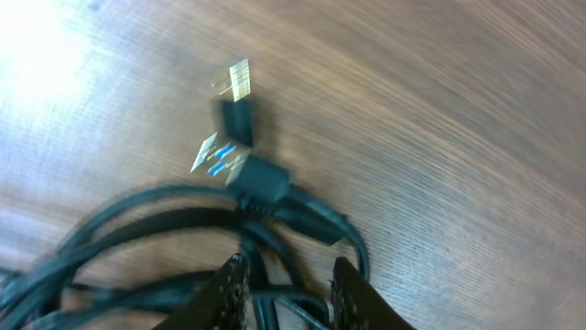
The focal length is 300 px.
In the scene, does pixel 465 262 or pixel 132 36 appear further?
pixel 465 262

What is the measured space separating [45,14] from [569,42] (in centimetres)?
27.3

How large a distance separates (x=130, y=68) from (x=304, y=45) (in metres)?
0.078

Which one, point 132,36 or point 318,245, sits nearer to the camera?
point 132,36

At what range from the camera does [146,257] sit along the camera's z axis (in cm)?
13.4

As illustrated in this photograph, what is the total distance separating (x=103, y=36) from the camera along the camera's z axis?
4.77 inches

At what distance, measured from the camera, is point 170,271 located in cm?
13.7

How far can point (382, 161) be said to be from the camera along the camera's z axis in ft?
0.515

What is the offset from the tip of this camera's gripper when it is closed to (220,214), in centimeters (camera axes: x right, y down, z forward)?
(-3.3, -1.1, 4.2)

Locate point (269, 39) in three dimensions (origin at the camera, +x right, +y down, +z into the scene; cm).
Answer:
(-1.1, -5.8, 13.7)

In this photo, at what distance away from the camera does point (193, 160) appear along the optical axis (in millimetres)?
135

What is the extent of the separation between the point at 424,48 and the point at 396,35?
1.8 centimetres

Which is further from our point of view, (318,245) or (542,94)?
(542,94)

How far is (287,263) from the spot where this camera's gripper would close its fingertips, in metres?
0.055

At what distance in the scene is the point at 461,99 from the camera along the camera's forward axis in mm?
165

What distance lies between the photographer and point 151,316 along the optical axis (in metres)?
0.137

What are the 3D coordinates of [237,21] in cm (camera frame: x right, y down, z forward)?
(-2.5, -6.5, 13.3)

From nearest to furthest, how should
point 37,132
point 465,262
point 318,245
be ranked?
1. point 37,132
2. point 318,245
3. point 465,262

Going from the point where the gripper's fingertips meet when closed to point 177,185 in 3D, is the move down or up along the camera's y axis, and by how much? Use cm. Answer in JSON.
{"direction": "up", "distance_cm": 2.5}

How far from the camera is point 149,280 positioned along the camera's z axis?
135 millimetres

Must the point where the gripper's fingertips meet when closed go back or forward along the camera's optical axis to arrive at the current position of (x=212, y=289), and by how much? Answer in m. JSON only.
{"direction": "back", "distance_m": 0.026}

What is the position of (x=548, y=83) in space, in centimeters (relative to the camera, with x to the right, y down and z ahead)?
(15.4, -5.0, 17.8)

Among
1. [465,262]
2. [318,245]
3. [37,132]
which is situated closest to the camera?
[37,132]

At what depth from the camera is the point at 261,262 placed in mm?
145

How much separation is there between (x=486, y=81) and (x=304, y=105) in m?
0.109

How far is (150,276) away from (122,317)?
23 millimetres

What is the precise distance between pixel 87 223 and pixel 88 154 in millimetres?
30
